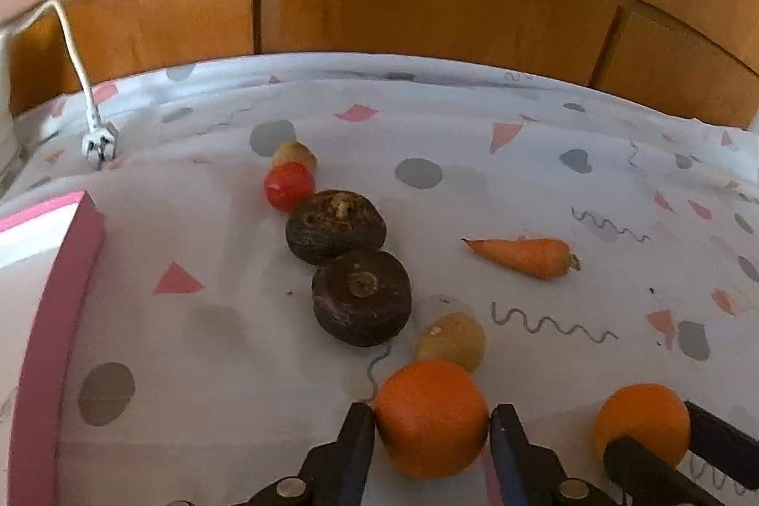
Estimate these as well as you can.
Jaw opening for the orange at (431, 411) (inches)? Approximately 1.3 in.
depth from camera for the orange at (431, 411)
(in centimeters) That's 11.1 cm.
